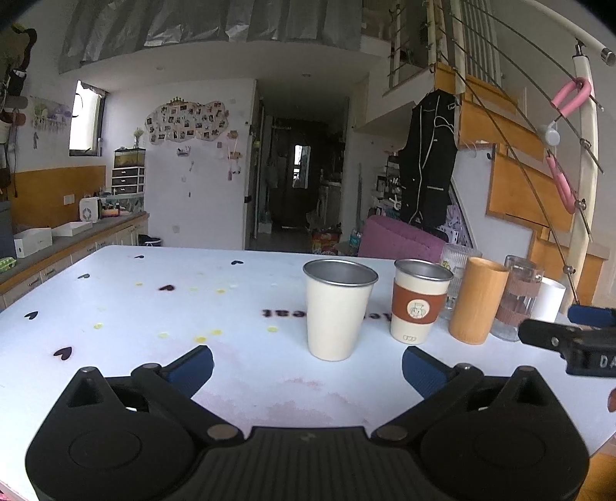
Prompt: What's the 3D distance the cream metal cup at (337, 310) to the white table at (154, 316)? [feet]
Response: 0.9 ft.

Prompt: dist the spot at (266, 96) to the spot at (149, 201)? [feet]
Response: 6.1 ft.

Prompt: how much deeper in the frame is the spot at (254, 149) than the white table at (154, 316)
[feet]
Response: 8.0 ft.

Prompt: Is the spot at (204, 161) further away from the camera than the cream metal cup at (337, 310)? (Y/N)
Response: Y.

Prompt: How much distance separates the camera from the spot at (266, 96)? [feet]
Response: 9.6 ft.

Prompt: camera to the spot at (442, 153) distance pls
[feet]
Response: 3.3 ft.

Prompt: Range to the spot at (149, 201)? [feet]
Response: 8.5 ft.

Prompt: checking depth order, the spot at (191, 184) or the spot at (98, 327) nearer the camera?
Response: The spot at (98, 327).

